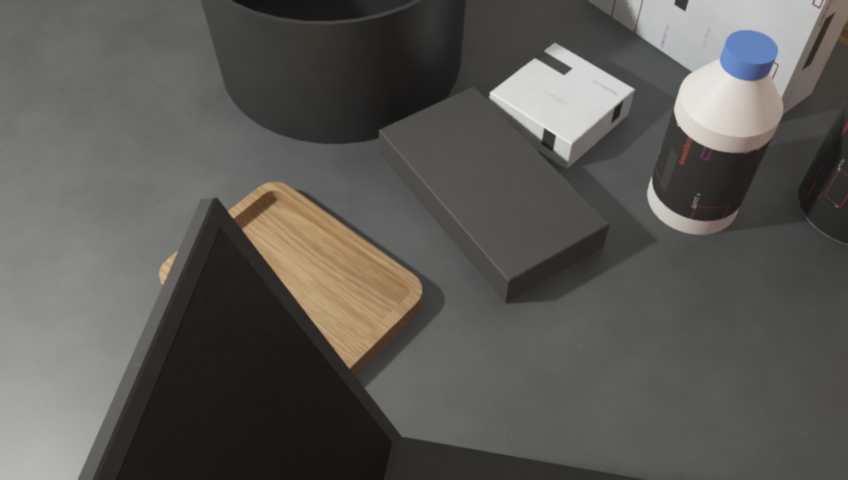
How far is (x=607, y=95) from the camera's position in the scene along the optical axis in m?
0.648

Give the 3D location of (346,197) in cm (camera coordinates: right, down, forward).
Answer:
(-5.5, -3.0, 62.5)

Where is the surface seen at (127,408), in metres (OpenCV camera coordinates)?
(-0.101, 0.057, 0.298)

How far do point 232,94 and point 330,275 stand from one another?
18.3cm

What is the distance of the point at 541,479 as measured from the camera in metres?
0.488

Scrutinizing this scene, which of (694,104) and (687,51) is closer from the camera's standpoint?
(694,104)

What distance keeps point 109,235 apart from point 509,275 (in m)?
0.276

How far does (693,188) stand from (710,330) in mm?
92

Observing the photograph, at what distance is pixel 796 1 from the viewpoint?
0.593 m

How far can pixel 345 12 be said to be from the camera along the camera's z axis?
74.0cm

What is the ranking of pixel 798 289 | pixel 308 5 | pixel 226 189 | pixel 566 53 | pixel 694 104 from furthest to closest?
1. pixel 308 5
2. pixel 566 53
3. pixel 226 189
4. pixel 798 289
5. pixel 694 104

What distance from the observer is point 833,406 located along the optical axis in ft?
1.734

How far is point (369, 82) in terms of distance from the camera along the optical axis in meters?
0.610

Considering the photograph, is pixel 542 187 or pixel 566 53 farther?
pixel 566 53

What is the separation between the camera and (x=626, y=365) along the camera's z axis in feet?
1.787

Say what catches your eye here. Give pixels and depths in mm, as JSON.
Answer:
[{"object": "bottle", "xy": [717, 136], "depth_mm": 532}]

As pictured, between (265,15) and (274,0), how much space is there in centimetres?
19.4

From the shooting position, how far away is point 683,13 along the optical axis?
678 mm
